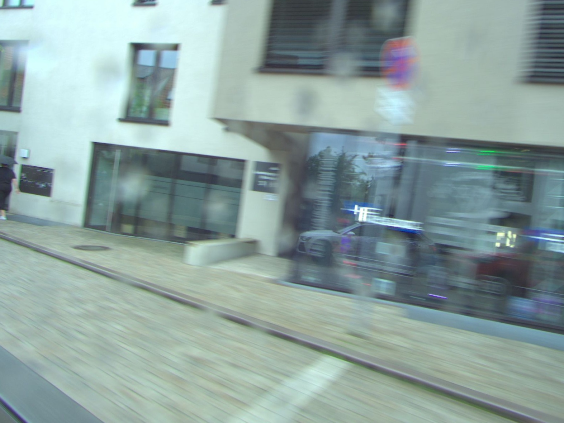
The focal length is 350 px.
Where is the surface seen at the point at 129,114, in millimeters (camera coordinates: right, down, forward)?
(-4923, -3015, 11751)

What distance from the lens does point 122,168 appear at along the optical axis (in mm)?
11536

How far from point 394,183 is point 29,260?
6758mm

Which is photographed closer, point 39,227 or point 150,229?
point 39,227

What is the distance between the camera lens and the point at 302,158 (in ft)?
35.5

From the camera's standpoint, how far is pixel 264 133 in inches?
311

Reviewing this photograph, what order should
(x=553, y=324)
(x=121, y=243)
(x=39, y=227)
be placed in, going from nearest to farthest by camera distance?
(x=553, y=324), (x=121, y=243), (x=39, y=227)

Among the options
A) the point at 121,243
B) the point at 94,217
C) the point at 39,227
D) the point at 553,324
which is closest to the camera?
the point at 553,324

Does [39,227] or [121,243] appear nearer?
[121,243]

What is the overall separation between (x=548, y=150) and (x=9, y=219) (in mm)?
14306

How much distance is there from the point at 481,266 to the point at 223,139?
757cm

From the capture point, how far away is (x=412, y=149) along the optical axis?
19.1 feet

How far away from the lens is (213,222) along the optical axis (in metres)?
10.4

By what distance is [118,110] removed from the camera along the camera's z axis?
11.6 m

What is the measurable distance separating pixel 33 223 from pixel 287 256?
328 inches

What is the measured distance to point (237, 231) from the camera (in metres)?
10.1

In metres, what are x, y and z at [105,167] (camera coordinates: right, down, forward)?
(-6.10, -1.45, 12.62)

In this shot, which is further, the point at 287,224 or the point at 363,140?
the point at 287,224

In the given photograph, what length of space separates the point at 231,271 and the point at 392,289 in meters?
3.09

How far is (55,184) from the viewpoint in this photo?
40.3 ft

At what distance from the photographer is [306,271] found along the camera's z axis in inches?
271

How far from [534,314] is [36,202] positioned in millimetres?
14501

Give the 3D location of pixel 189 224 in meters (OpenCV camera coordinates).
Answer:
(-2.74, 0.40, 10.71)
